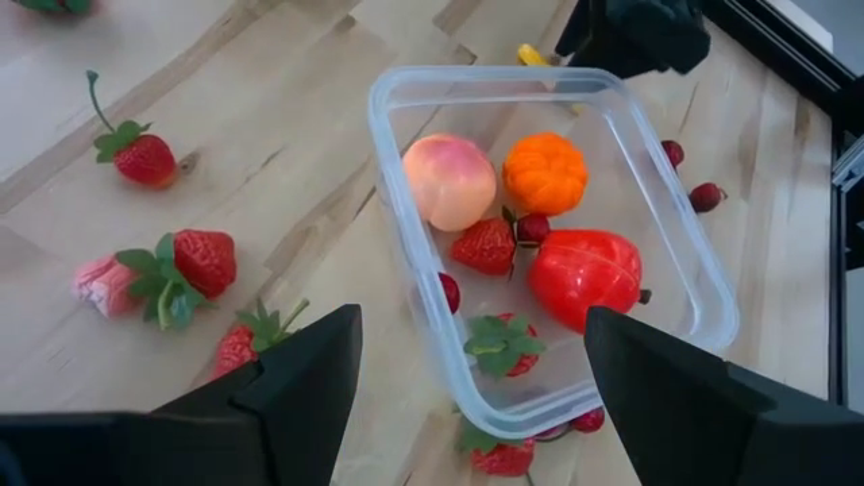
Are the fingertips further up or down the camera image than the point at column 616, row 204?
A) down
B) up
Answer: A
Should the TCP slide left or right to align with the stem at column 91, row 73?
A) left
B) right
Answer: A
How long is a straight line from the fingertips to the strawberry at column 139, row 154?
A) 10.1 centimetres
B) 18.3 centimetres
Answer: B
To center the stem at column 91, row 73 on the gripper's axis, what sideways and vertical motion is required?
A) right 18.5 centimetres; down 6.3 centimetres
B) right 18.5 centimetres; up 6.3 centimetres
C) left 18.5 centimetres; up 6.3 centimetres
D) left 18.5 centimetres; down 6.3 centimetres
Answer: C
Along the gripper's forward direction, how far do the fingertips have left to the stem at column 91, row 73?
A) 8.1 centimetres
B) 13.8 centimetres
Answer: B
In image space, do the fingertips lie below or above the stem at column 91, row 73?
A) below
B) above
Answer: A
